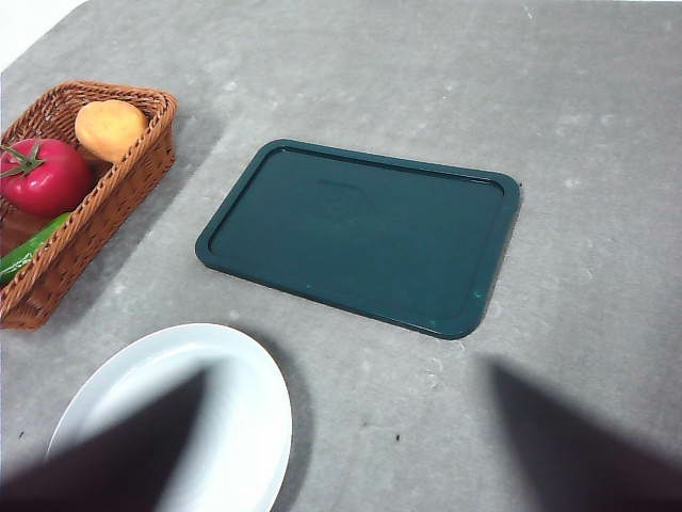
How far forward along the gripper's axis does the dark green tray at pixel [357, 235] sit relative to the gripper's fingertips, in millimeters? ~295mm
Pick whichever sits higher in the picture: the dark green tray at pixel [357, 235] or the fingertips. the dark green tray at pixel [357, 235]
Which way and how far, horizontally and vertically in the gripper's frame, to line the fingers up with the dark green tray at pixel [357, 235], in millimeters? right 7mm; down 65mm
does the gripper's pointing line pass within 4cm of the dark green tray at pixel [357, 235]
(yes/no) no
